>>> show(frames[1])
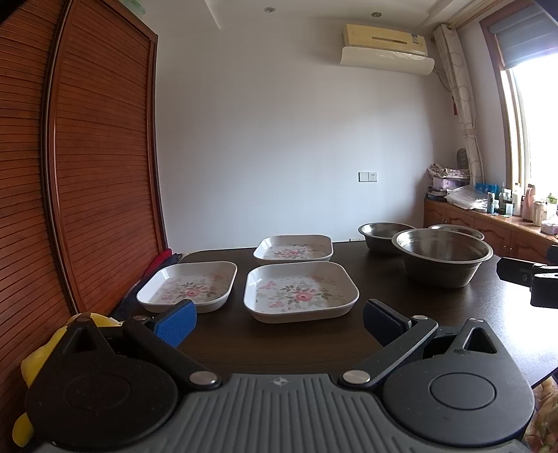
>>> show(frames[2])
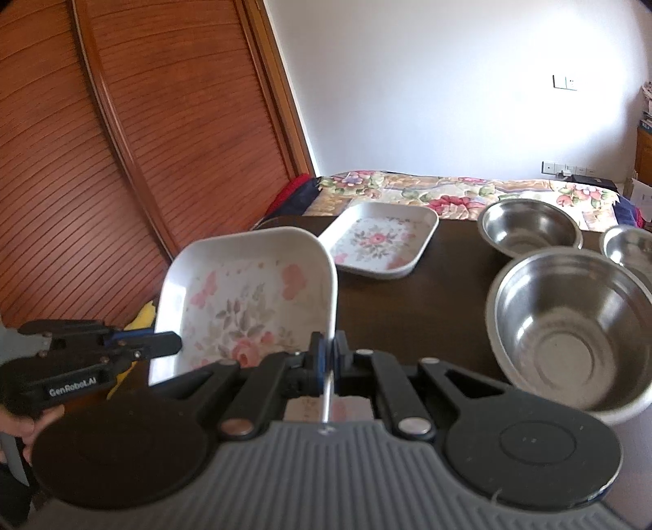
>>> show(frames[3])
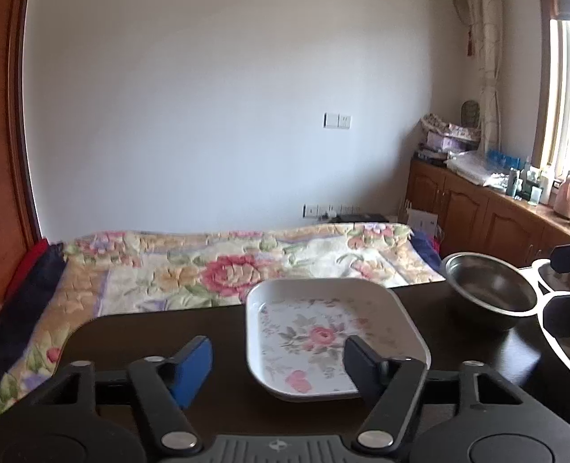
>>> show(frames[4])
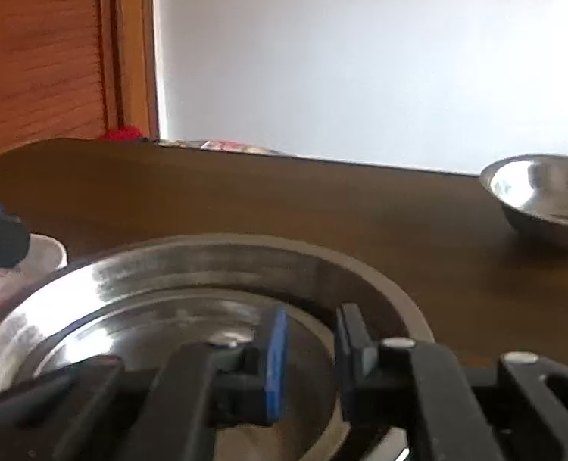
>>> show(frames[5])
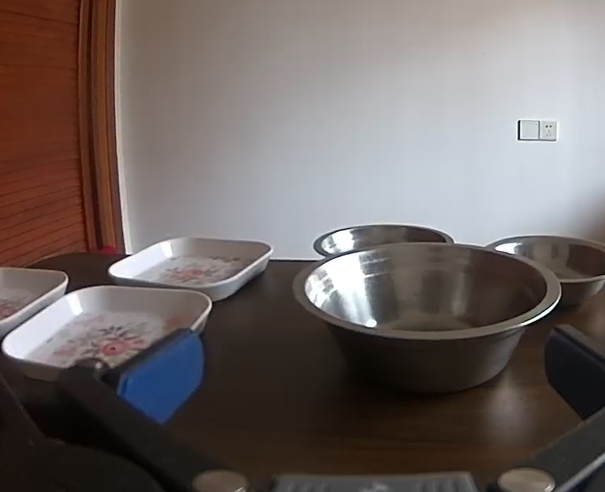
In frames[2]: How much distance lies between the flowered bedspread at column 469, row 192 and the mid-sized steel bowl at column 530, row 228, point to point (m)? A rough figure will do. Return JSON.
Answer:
{"result_m": 0.9}
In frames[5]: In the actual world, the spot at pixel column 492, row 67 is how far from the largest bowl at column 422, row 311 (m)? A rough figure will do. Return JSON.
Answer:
{"result_m": 1.8}
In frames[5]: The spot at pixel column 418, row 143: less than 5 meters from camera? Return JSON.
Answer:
{"result": true}
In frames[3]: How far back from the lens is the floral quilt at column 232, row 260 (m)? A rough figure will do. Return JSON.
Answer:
{"result_m": 1.1}
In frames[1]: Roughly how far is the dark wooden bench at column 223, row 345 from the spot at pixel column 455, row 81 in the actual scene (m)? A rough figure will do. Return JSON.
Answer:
{"result_m": 2.5}
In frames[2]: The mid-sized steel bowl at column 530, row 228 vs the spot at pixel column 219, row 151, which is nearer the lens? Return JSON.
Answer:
{"result": "mid-sized steel bowl at column 530, row 228"}
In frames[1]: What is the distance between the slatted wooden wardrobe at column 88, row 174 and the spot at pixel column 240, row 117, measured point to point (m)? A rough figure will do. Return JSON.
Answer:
{"result_m": 1.5}
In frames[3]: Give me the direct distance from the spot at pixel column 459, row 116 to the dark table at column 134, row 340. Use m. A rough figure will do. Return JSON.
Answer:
{"result_m": 2.4}
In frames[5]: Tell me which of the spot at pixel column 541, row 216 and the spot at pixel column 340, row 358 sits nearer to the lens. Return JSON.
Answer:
{"result": "spot at pixel column 340, row 358"}
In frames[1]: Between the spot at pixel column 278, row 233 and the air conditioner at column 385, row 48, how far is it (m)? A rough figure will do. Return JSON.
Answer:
{"result_m": 1.9}
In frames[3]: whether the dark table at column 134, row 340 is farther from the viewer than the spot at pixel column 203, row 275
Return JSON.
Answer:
{"result": false}
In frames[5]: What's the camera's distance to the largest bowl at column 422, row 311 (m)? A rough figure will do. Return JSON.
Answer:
{"result_m": 0.4}
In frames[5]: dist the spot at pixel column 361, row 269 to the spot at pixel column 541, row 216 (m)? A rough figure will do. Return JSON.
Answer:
{"result_m": 1.9}
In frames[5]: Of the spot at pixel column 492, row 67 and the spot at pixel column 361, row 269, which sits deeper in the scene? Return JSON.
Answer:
{"result": "spot at pixel column 492, row 67"}
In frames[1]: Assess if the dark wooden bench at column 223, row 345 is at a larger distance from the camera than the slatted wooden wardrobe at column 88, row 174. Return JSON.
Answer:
{"result": false}
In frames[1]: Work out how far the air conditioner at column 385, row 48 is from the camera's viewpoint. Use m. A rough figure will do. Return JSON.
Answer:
{"result_m": 1.6}
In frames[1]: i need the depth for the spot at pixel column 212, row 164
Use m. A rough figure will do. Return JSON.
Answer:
{"result_m": 2.1}
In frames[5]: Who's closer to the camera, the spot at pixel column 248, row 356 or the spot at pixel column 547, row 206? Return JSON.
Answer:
{"result": "spot at pixel column 248, row 356"}
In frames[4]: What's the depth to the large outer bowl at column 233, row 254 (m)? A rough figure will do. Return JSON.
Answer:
{"result_m": 0.2}
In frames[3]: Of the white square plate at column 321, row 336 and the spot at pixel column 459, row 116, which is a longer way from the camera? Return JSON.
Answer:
{"result": "spot at pixel column 459, row 116"}
